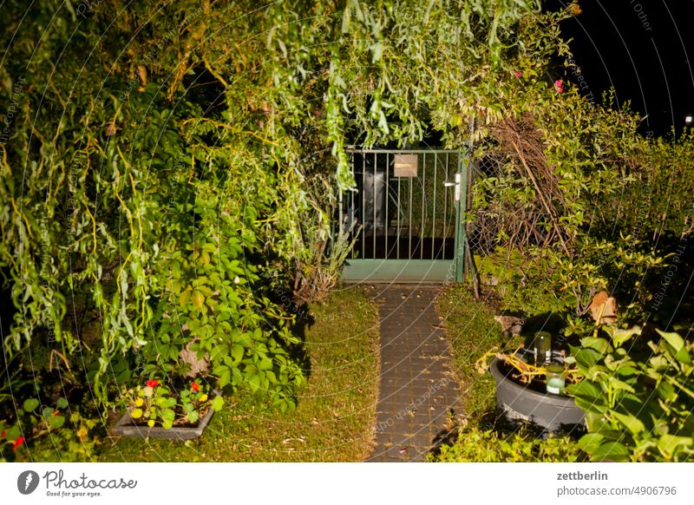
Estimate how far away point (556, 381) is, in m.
2.947
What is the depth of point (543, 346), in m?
3.189
